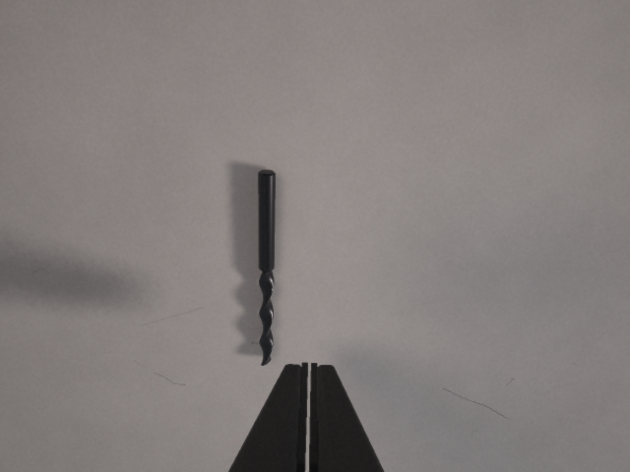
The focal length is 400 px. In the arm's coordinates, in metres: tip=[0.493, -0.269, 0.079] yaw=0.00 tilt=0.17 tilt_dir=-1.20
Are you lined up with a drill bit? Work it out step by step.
Drill bit: pixel (266, 256)
Spot straight below the gripper: (305, 318)
Error right in the image: about -0.011 m
Error up in the image: about 0.024 m
Image right, in the arm's axes = (cos(yaw), sin(yaw)) = (cos(0.00), sin(0.00)) = (1.000, 0.000)
Image up, in the arm's axes = (-sin(yaw), cos(yaw)) = (0.000, 1.000)
Move = error right * image right + error up * image up = -0.011 * (1.000, 0.000) + 0.024 * (0.000, 1.000) = (-0.011, 0.024) m
Goal = tip + move = (0.493, -0.269) + (-0.011, 0.024) = (0.482, -0.245) m
Length of the move = sqrt((-0.011)^2 + 0.024^2) = 0.026 m
Lined up (within 0.02 m)? 0.026 >= 0.02, so no
